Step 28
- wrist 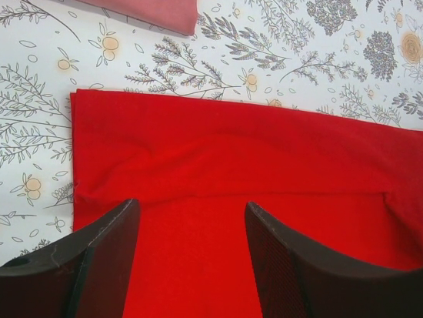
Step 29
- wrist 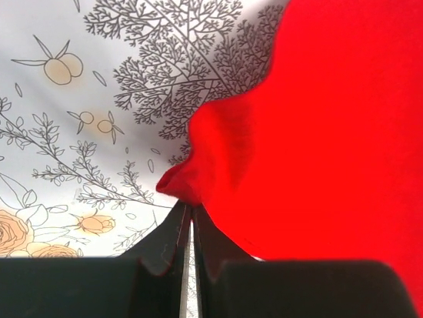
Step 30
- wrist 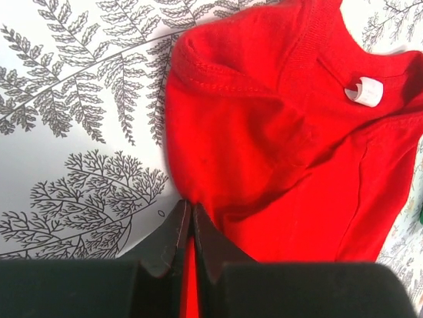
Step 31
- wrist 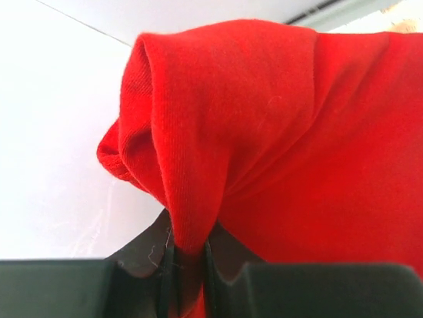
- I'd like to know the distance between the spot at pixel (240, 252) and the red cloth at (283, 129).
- They're about 78mm apart.
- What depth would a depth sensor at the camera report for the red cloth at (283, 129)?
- 146mm.
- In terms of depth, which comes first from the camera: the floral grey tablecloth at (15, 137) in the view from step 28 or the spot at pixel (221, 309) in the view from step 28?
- The floral grey tablecloth at (15, 137) in the view from step 28 is nearer.
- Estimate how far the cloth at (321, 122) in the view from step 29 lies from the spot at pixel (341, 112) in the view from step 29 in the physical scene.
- Estimated: 12mm.
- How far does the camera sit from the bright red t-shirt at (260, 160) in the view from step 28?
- 303mm or so.
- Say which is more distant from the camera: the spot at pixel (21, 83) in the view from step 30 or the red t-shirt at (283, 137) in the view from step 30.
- It would be the red t-shirt at (283, 137) in the view from step 30.
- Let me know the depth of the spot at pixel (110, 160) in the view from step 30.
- I'd estimate 119mm.
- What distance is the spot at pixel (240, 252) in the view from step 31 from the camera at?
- It's roughly 84mm from the lens.
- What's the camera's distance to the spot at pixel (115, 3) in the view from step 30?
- Depth: 105mm.
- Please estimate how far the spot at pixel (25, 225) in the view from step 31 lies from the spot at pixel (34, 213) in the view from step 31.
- Roughly 17mm.
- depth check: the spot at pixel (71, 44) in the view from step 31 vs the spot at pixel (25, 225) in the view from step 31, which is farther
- My answer is the spot at pixel (71, 44) in the view from step 31.
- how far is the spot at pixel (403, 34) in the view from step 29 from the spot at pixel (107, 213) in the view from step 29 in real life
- 178mm or so.
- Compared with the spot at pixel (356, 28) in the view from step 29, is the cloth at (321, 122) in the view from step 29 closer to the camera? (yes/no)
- no
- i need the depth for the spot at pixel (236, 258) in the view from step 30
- About 81mm.
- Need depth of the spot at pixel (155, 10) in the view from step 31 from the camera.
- That's 411mm.
